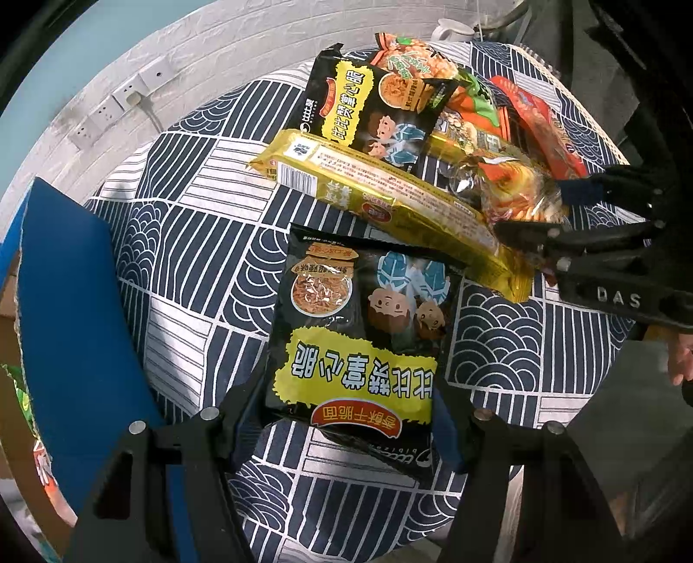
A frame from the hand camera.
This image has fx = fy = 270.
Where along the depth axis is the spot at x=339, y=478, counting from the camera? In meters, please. 0.132 m
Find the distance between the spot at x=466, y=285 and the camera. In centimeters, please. 17.5 cm
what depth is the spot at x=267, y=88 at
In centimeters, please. 18.6 cm
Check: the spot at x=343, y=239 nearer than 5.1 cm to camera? no
